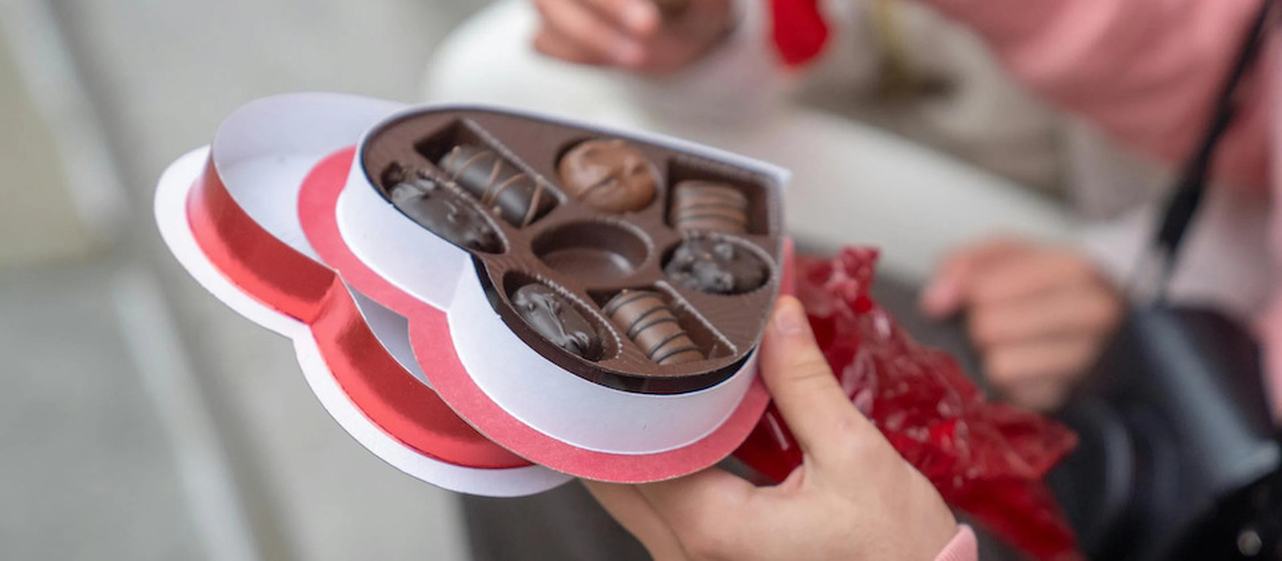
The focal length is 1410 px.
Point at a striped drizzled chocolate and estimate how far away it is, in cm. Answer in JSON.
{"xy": [497, 183], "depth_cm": 45.9}
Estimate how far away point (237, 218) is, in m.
0.43
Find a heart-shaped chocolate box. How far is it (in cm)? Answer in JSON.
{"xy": [592, 238], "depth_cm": 47.7}
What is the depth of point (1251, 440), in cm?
57.1
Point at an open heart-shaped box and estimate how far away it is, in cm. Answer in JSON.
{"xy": [461, 265], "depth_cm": 42.5}
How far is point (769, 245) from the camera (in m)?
0.48
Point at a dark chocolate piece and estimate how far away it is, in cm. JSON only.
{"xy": [441, 211], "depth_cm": 43.4}
